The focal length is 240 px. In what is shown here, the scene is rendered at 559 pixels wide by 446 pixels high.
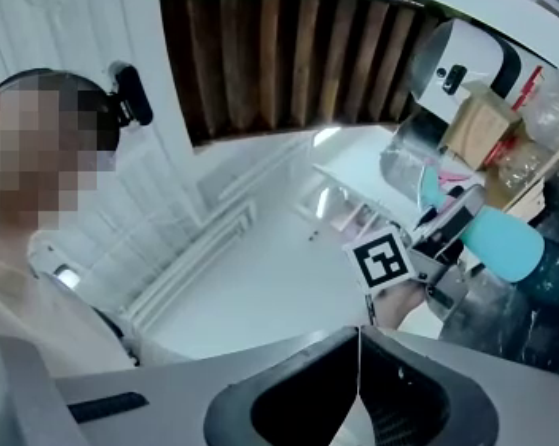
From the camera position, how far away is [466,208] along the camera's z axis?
214 millimetres

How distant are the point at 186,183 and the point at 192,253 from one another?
32.76 inches

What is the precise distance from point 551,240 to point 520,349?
14.4 cm

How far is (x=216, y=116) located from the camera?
194.6 centimetres

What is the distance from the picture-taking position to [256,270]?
113.26 inches

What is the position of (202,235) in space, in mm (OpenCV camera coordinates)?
(-911, 150, 2930)

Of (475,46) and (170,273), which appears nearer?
(475,46)

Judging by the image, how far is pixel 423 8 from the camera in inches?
51.70

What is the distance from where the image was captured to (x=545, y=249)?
0.557 ft

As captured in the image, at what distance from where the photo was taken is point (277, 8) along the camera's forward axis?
1281 millimetres

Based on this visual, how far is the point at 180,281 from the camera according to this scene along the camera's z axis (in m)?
2.655

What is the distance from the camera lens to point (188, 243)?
2.945m

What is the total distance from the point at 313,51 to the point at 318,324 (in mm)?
2595

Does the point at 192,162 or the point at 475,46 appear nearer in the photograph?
the point at 475,46

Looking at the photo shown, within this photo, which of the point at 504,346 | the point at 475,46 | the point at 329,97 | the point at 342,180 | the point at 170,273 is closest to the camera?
the point at 504,346

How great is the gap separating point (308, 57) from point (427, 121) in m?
1.044

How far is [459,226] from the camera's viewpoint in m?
0.219

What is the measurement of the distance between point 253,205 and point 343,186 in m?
1.130

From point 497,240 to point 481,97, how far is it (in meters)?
0.894

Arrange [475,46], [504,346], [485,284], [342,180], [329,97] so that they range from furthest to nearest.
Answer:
[342,180], [329,97], [475,46], [485,284], [504,346]

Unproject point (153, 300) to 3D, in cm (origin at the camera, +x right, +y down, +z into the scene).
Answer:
(-130.5, 77.3, 242.7)

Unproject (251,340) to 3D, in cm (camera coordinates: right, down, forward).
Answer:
(-33.4, 121.6, 246.8)

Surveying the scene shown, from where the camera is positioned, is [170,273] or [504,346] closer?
[504,346]
